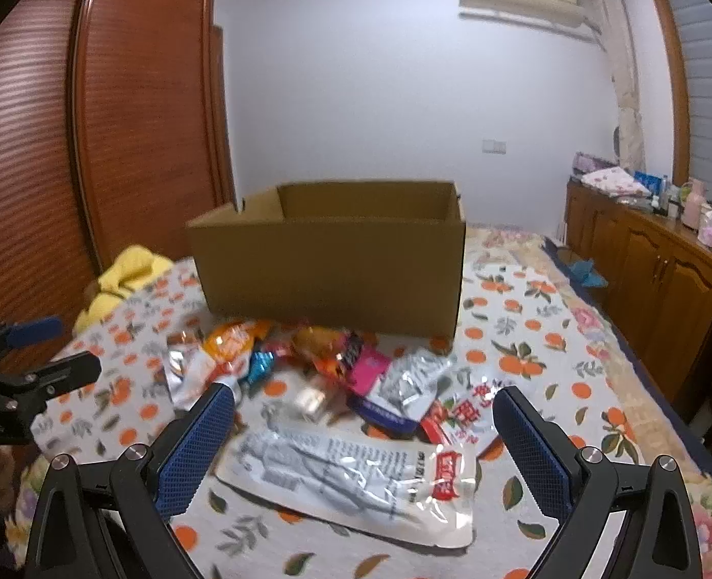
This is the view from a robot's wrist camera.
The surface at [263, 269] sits 13 inches from the camera.
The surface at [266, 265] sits 12 inches from the camera.
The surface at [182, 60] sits 34 inches from the camera.
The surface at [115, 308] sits 16 inches from the camera.
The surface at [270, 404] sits 10 inches from the camera.
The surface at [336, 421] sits 9 inches from the camera.
